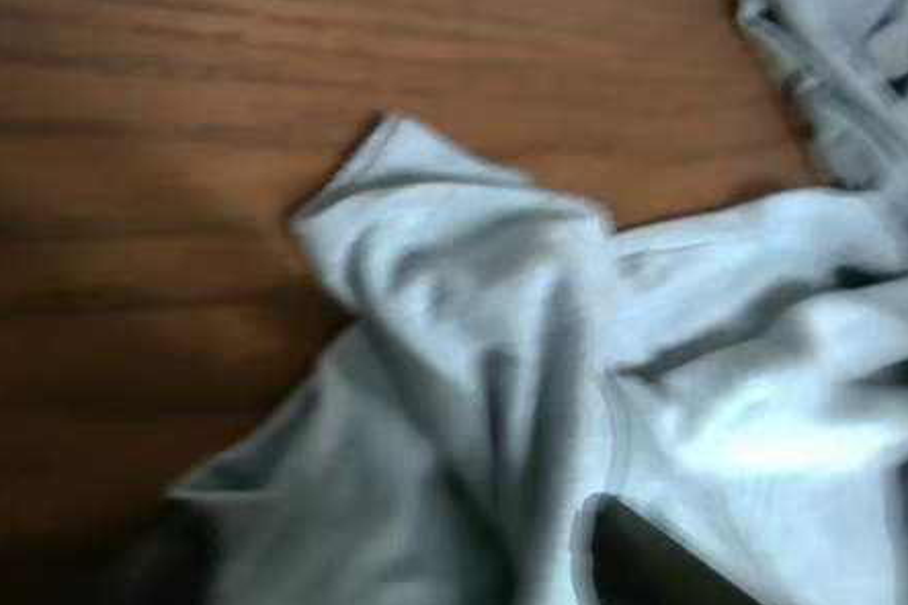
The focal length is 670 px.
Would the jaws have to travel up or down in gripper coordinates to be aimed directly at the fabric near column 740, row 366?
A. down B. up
A.
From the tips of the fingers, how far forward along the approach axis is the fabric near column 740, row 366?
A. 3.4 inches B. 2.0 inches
A.
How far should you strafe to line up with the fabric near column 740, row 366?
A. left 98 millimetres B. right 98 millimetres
B.
